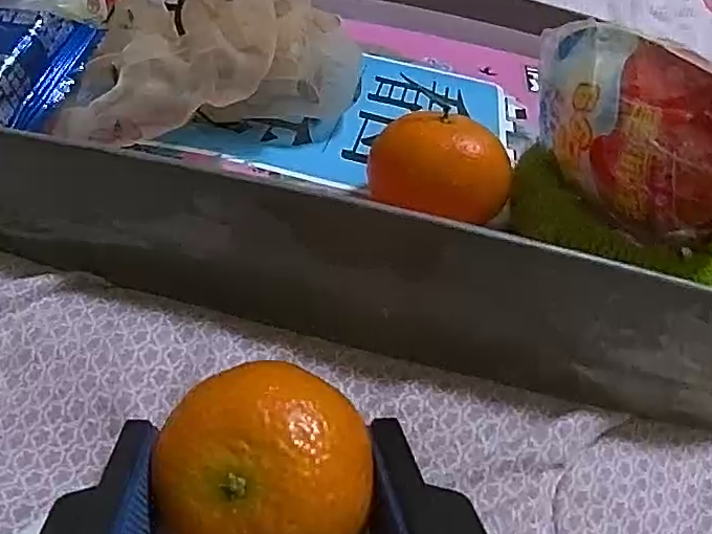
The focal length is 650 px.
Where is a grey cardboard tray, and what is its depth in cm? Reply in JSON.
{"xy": [332, 264], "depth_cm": 13.3}
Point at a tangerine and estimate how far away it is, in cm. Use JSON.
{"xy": [262, 472], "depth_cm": 9.6}
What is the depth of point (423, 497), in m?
0.091
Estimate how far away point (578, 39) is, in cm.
14.5
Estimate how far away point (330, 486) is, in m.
0.096
